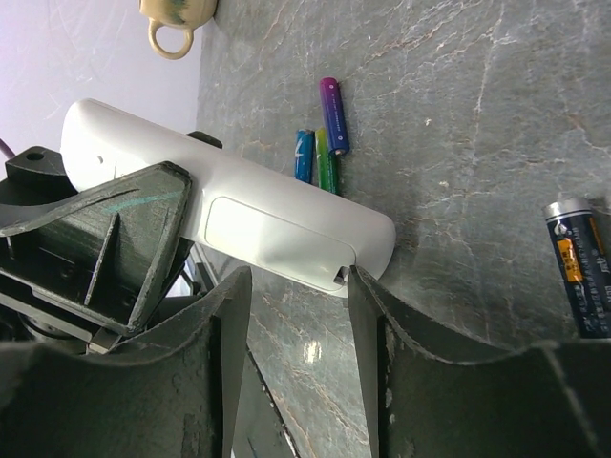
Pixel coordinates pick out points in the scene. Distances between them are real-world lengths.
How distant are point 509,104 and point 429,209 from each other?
0.045 metres

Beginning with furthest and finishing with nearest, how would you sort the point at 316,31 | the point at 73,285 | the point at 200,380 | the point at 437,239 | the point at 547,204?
the point at 316,31, the point at 73,285, the point at 437,239, the point at 547,204, the point at 200,380

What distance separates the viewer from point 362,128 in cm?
18.3

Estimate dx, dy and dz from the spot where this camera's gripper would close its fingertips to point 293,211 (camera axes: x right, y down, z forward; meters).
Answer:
(-0.002, -0.025, -0.006)

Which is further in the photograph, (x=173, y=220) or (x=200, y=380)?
(x=173, y=220)

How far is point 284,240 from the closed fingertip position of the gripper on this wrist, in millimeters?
15

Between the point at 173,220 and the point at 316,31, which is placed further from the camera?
the point at 316,31

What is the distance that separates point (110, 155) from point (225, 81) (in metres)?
0.318

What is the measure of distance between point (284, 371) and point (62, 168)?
190 mm

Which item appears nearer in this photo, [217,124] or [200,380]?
[200,380]

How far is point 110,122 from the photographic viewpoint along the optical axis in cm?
14.1

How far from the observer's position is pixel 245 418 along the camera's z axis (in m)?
0.339

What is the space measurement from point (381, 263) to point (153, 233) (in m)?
0.092

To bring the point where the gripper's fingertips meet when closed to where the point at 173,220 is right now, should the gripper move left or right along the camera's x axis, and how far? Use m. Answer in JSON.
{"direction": "left", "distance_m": 0.048}

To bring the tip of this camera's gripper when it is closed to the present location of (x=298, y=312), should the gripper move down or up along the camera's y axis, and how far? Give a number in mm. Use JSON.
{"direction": "down", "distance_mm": 37}

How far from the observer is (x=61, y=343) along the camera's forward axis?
210mm

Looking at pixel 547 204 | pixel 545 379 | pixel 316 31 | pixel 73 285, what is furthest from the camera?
pixel 316 31

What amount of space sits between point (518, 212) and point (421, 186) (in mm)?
42

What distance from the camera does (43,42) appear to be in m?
0.524

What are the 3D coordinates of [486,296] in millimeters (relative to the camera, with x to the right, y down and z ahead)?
(59, 22, 120)

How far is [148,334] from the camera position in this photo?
0.277 ft

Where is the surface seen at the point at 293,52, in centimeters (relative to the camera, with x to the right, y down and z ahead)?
(-0.7, -12.2, 25.7)

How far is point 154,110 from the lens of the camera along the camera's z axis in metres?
0.607

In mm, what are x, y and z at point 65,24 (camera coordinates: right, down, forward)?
(-340, -293, 527)

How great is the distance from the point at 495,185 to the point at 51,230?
17.4 centimetres

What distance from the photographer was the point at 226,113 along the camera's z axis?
420 millimetres

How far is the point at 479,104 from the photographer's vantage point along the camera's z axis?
0.123 metres
